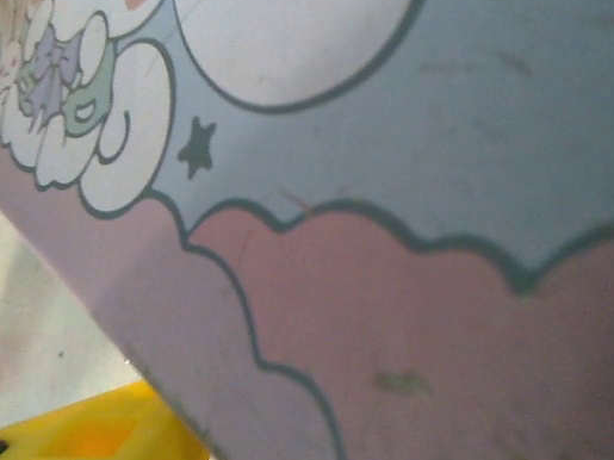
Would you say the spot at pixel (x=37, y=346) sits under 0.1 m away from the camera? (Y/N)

N.

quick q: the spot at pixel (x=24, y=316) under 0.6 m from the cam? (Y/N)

Y.

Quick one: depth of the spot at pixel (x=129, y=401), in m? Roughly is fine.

0.08 m.

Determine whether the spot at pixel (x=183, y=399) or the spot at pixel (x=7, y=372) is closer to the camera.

The spot at pixel (x=183, y=399).

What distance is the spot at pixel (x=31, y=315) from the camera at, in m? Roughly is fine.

0.25 m.

